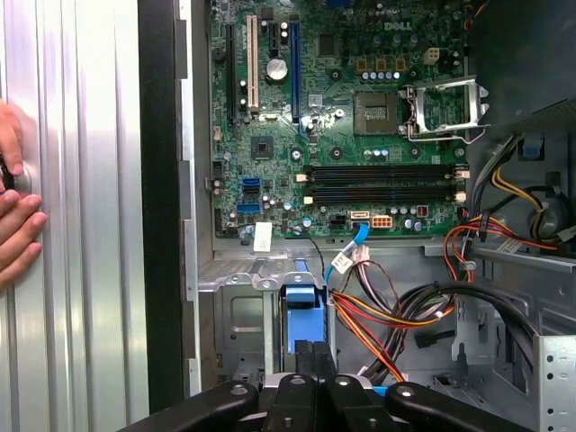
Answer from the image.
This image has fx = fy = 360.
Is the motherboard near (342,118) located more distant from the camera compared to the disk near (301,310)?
Yep
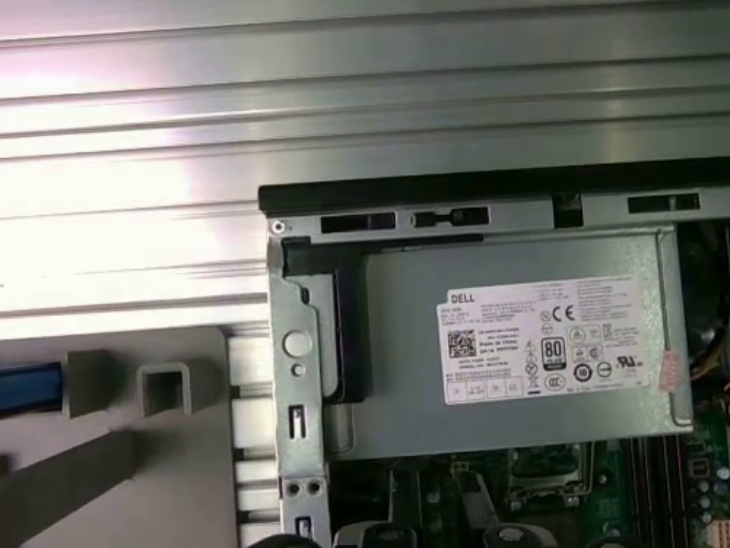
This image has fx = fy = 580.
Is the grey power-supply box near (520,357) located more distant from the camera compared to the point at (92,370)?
Nope
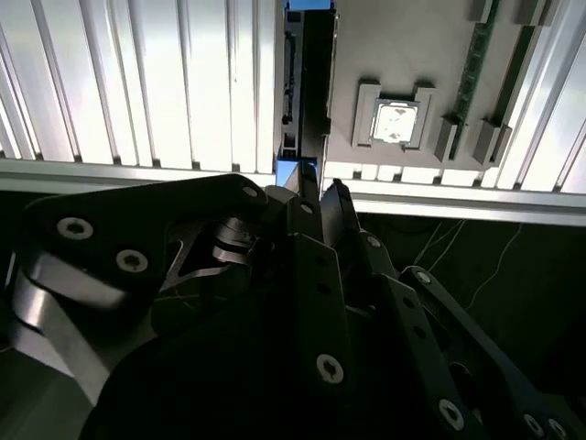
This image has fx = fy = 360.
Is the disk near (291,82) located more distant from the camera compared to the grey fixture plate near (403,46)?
Nope
